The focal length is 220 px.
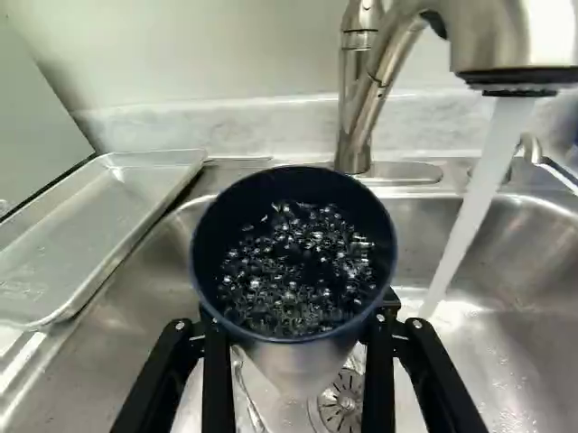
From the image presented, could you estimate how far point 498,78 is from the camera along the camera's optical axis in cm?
7.1

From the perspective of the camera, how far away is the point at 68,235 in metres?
0.293

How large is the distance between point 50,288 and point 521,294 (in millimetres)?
574

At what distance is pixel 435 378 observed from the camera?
0.300 feet

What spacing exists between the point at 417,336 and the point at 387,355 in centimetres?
2.1

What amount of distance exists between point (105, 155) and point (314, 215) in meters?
0.487

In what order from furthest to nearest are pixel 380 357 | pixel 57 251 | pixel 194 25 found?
pixel 194 25
pixel 57 251
pixel 380 357

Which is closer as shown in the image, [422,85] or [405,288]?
[422,85]

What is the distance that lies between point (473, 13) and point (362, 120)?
0.172 meters

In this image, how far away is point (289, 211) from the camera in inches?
5.48

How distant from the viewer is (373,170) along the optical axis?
0.317 m

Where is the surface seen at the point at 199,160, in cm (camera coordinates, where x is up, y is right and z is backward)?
(11.2, -16.8, -37.0)

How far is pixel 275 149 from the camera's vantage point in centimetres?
39.8

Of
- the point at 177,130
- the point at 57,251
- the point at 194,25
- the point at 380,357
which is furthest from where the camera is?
the point at 177,130

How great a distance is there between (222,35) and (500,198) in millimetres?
454

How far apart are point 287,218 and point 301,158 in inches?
11.15

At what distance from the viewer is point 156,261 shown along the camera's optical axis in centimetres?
28.3

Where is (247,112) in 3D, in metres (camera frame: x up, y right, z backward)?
(0.193, -0.084, -0.367)

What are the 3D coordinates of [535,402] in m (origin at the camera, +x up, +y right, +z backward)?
(-0.218, 0.292, -0.247)

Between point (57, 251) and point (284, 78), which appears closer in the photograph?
point (57, 251)

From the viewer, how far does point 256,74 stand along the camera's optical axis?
1.144ft

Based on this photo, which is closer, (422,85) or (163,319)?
(163,319)

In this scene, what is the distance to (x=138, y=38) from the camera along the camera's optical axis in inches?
12.95
